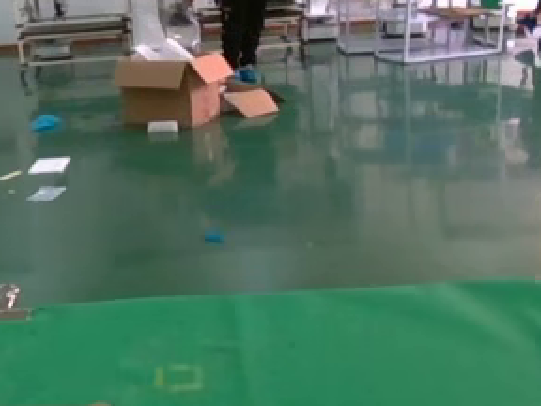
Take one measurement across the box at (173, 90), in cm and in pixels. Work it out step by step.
Actual span ≈ 62.2 cm
Endpoints: (123, 93), (219, 89)
Apparent span = √((219 − 123)² + (93 − 89)²) = 96 px
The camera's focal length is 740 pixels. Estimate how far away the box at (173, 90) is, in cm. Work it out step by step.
Distance from the camera = focal length × actual span / apparent span = 740 × 62.2 / 96 = 479.5 cm
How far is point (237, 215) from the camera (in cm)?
326.9
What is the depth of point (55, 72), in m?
6.788
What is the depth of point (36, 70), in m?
6.928
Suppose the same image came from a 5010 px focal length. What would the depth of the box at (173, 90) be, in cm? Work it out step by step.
Distance from the camera = focal length × actual span / apparent span = 5010 × 62.2 / 96 = 3246.1 cm
